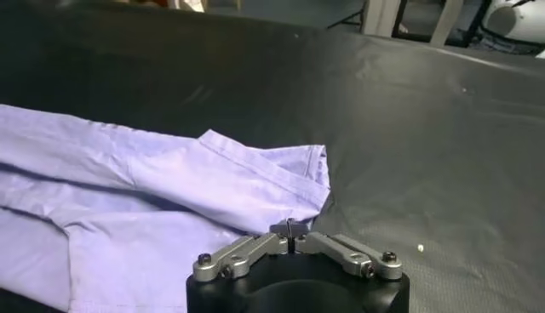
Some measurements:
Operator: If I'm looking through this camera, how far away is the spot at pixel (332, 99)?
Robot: 39 cm
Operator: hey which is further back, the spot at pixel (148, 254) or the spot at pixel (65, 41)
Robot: the spot at pixel (65, 41)
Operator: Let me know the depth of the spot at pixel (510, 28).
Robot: 205 cm
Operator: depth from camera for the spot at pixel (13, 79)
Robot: 43 cm
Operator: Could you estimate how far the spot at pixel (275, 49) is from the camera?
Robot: 48 cm
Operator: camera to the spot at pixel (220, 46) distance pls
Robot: 49 cm
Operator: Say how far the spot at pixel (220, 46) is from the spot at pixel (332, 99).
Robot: 24 cm
